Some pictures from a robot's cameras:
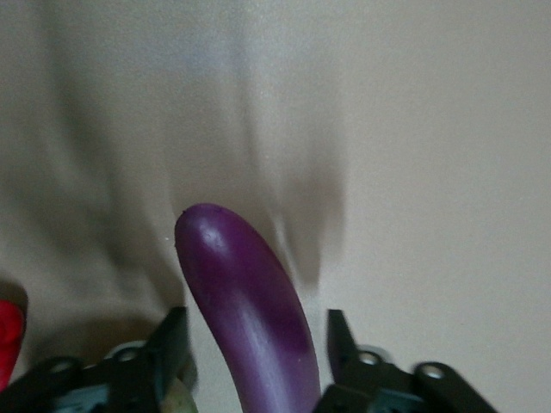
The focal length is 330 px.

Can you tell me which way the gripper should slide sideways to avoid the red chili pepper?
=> right
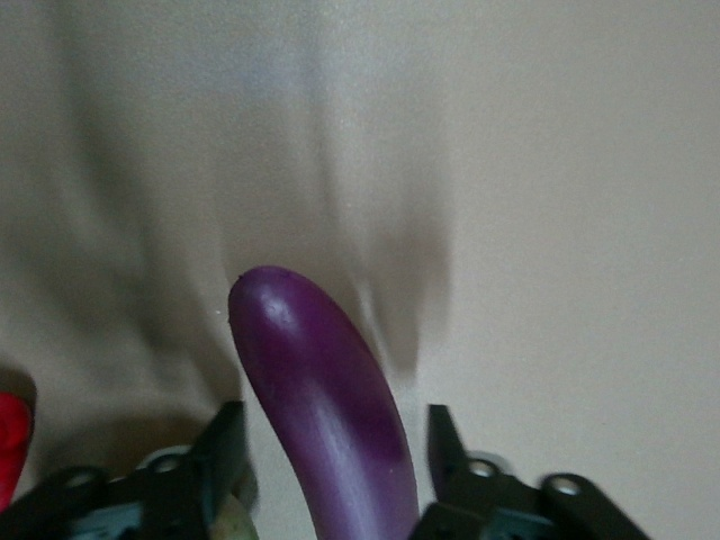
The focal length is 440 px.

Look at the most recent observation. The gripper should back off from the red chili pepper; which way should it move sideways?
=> right
